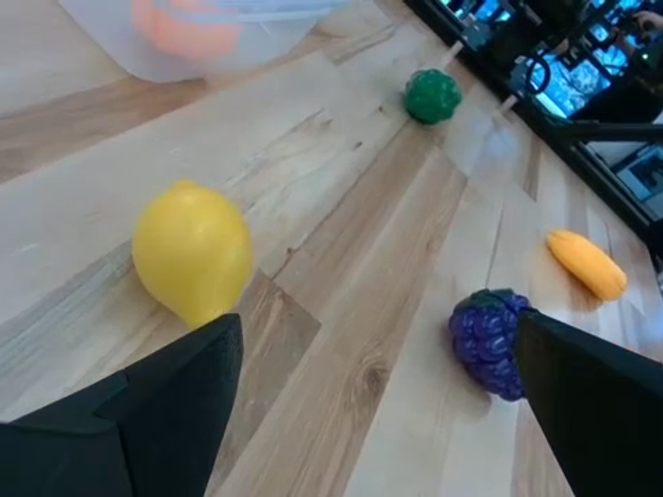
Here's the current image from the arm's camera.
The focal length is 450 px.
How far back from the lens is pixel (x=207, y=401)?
roughly 8.5 centimetres
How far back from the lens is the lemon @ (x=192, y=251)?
roughly 15.1 centimetres
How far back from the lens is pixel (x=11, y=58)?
roughly 19.7 centimetres
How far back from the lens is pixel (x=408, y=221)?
roughly 31.4 centimetres
